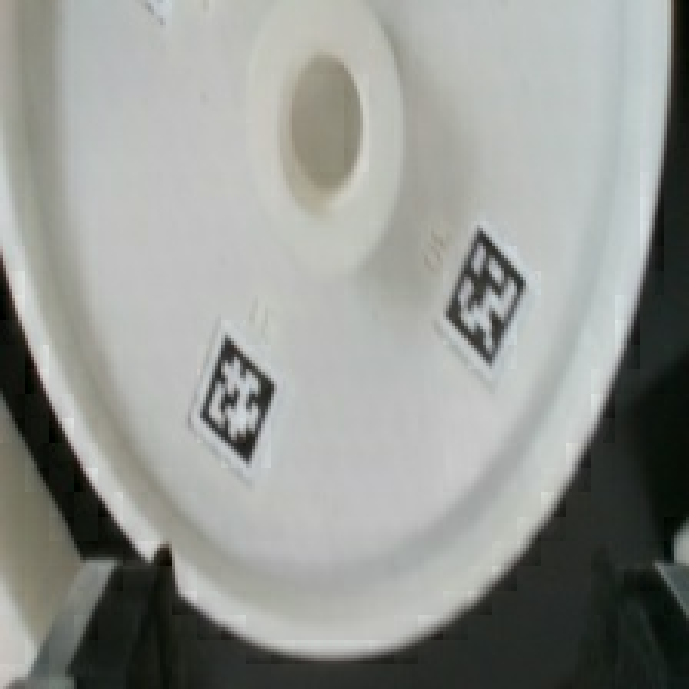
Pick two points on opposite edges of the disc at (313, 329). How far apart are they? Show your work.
Actual size ≈ 19.5 cm
Edges: (26, 329), (625, 329)
Size in the image = 625 - 26 = 599 px
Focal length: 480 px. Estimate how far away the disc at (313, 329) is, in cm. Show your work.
Distance = focal length * actual size / size in the image = 480 * 19.5 / 599 = 15.6 cm
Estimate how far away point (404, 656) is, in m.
0.191
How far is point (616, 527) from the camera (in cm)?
18.6
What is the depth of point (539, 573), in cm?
18.8
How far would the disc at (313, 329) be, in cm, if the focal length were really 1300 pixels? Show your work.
Distance = focal length * actual size / size in the image = 1300 * 19.5 / 599 = 42.3 cm
